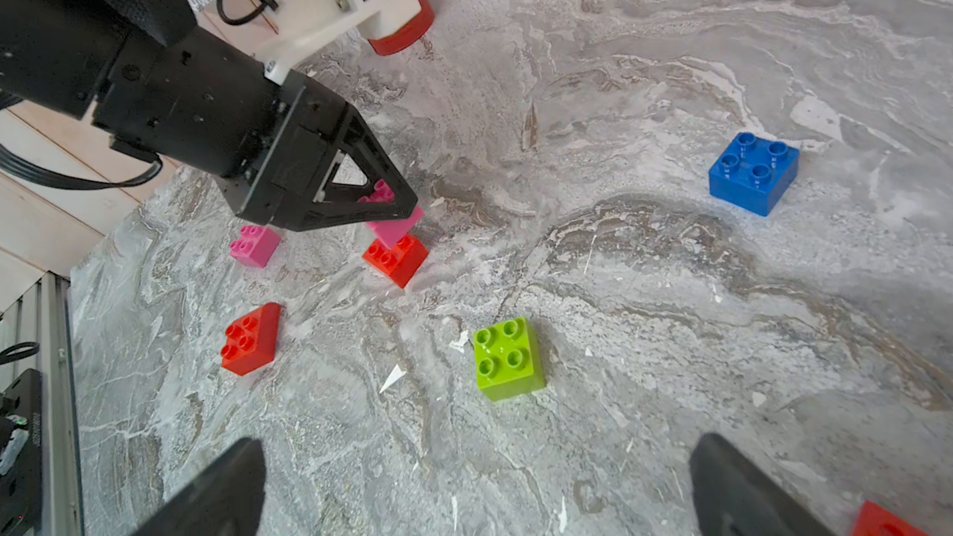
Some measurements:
Taking the blue brick at [755, 169] as reference, does the pink brick at [252, 249] lie to the right or left of it in the picture?
left
What depth direction, closer to the camera or farther from it, takes the pink brick at [252, 249] to the blue brick at [755, 169]?
closer
Given the location of the red lego brick at [248, 351], what camera-frame translation (left/right, up/down, forward/back) would bring the blue brick at [755, 169] to it? Round it.
left by 0.32 m, down by 0.12 m and forward by 0.09 m
Is the measured width of the red lego brick at [248, 351] above 0.02 m?
yep
